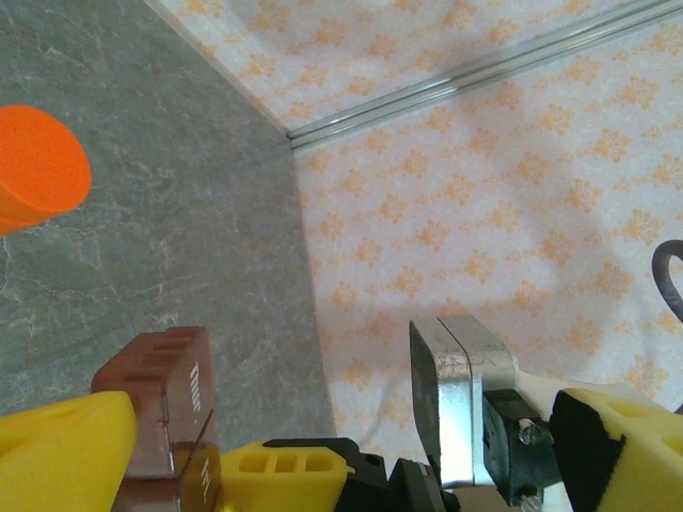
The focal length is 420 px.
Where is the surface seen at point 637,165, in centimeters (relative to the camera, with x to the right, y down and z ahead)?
(47.0, -14.2, 64.8)

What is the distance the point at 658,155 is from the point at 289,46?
0.594 metres

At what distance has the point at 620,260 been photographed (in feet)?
2.078

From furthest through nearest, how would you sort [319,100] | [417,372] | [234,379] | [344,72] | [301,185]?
[301,185] > [319,100] > [344,72] > [234,379] > [417,372]

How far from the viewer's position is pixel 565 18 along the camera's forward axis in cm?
67.9

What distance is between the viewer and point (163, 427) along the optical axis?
98 mm

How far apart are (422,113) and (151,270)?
0.597 meters

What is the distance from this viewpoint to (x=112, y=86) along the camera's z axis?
1.314 feet

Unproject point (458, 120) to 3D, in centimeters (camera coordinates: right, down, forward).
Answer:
(22.3, -25.1, 76.5)

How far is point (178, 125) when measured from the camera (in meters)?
0.487

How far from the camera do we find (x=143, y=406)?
0.097 metres

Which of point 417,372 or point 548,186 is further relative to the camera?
point 548,186

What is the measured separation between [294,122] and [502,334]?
0.552 m

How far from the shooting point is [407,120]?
803 mm

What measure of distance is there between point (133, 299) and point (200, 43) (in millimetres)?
413

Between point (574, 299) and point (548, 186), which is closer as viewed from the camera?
point (574, 299)

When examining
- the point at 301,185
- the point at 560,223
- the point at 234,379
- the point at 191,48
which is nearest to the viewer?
the point at 234,379

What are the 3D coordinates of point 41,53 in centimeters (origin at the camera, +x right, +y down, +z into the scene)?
(-23.7, -16.4, 33.5)

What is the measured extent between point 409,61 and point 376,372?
1.783 feet

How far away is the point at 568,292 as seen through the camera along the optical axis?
0.651 m

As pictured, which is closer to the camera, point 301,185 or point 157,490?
point 157,490

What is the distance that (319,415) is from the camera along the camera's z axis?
0.642 meters
